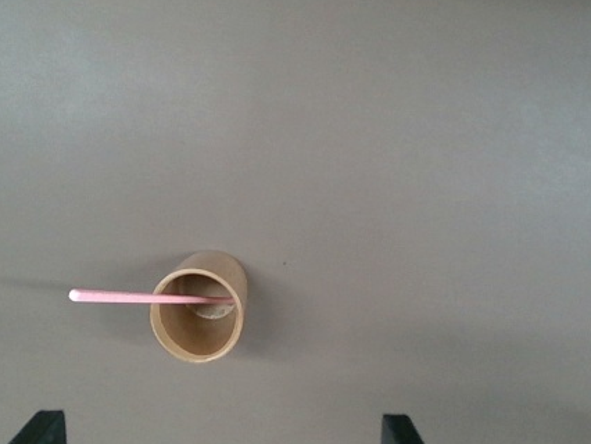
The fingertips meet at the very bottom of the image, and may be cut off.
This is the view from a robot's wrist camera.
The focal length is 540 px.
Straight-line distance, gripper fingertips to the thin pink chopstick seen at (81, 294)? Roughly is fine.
24 cm
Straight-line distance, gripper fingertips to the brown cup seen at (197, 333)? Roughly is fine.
36 cm
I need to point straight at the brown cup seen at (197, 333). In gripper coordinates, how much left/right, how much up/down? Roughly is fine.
5 cm left, 8 cm down
